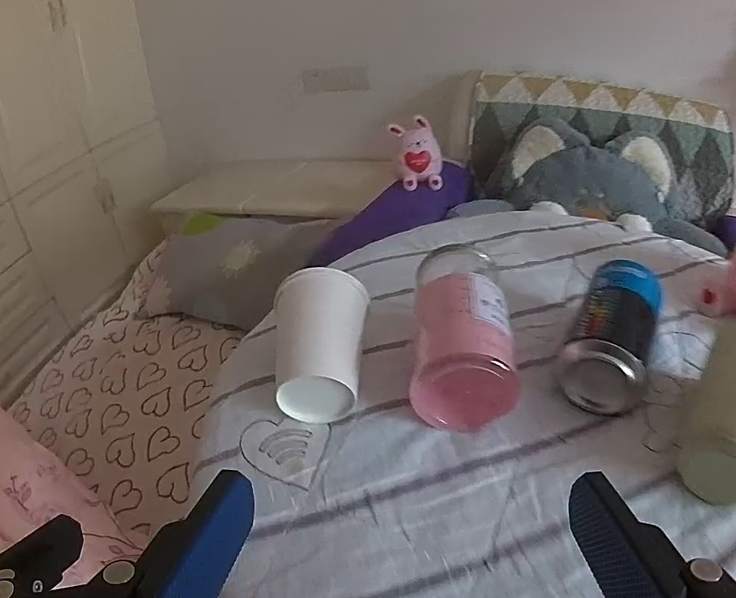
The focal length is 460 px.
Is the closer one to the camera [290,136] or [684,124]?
[684,124]

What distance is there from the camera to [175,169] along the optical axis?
2.004 meters

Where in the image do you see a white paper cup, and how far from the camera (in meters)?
(318, 356), 0.288 meters

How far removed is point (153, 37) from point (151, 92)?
0.268 m

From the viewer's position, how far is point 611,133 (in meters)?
0.922

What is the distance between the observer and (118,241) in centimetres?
180.4

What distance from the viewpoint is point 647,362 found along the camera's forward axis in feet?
0.825

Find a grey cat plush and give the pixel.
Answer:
(592,180)

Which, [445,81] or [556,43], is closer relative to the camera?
[556,43]

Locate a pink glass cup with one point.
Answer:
(464,345)

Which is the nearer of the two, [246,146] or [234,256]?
[234,256]

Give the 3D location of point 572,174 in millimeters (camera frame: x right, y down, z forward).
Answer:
(422, -274, 890)

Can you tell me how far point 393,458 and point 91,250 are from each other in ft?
6.141

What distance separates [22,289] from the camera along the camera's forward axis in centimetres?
141.5

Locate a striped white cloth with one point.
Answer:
[457, 555]

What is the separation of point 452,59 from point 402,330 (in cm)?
112.5

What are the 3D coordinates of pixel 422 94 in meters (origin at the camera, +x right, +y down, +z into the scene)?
(0.154, -0.627, 1.314)

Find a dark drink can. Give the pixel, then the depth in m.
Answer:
(611, 338), 0.255 m

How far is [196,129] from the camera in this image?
5.933 ft

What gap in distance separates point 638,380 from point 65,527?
0.994 ft

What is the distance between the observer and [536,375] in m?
0.315

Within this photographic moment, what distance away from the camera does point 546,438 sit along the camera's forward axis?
0.268 m
